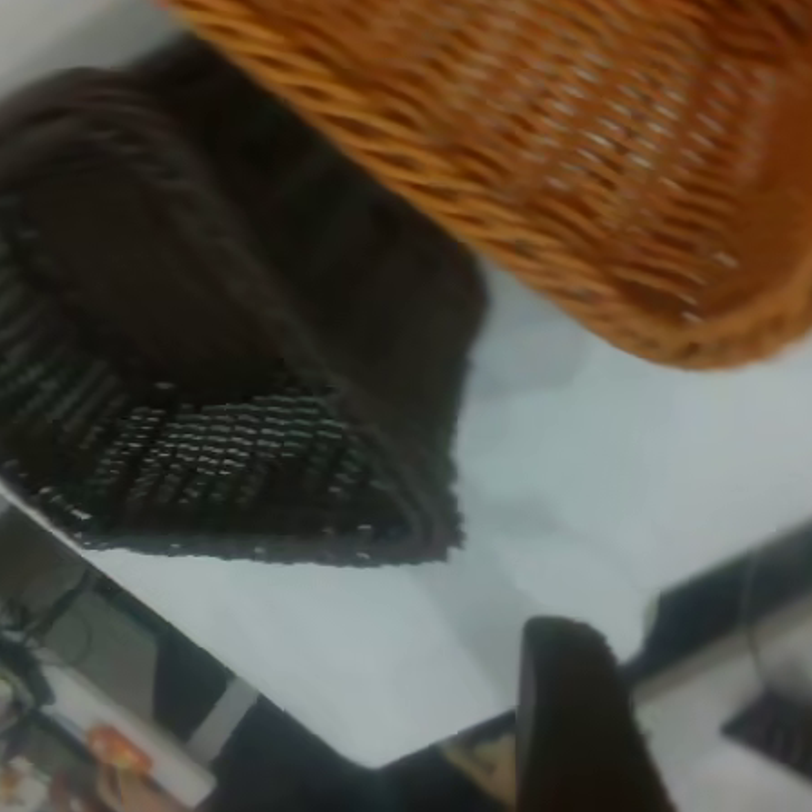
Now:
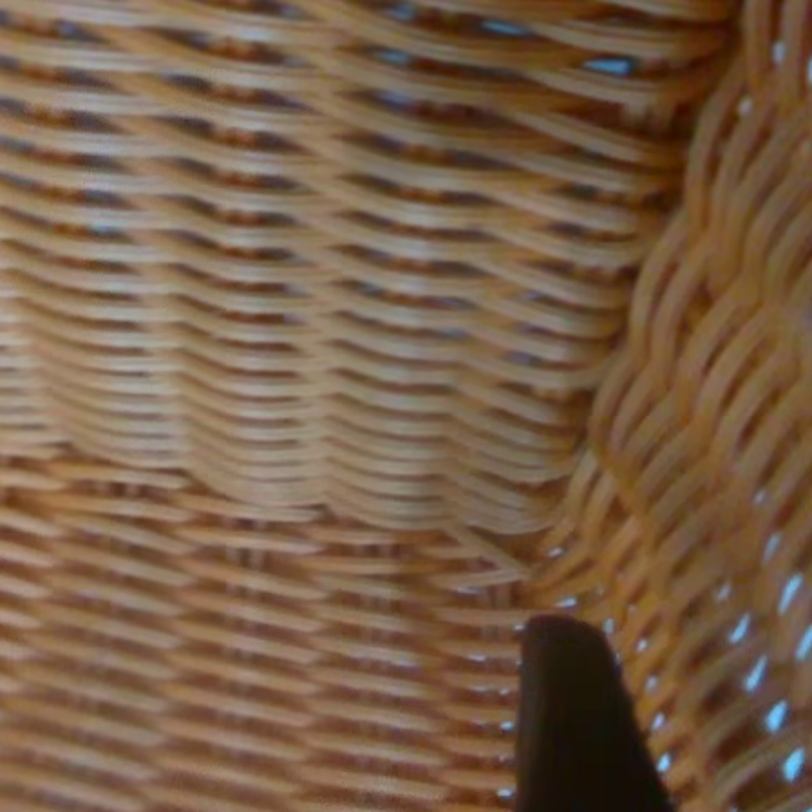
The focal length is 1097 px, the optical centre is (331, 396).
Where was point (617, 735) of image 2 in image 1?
on the gripper
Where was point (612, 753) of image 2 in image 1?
on the gripper
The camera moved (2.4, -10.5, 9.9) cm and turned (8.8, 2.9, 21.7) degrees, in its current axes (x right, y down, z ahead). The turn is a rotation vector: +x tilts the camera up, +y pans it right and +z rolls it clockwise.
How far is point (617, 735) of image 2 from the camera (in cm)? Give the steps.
Same point in image 1: it moves with the camera, so can't triangulate
Estimated depth ≈ 9.5 cm
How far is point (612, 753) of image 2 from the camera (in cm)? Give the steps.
Same point in image 1: it moves with the camera, so can't triangulate
Estimated depth ≈ 9.2 cm
